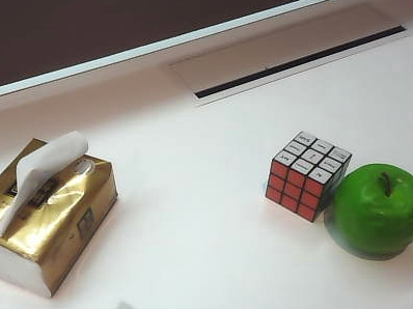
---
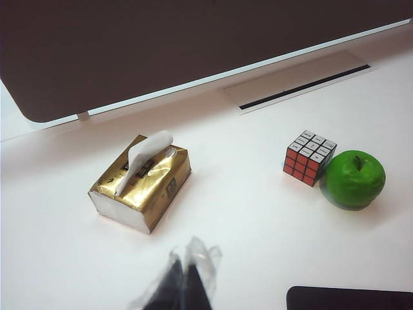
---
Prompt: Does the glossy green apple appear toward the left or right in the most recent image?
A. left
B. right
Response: B. right

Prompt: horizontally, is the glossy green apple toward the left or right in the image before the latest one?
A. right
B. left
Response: A. right

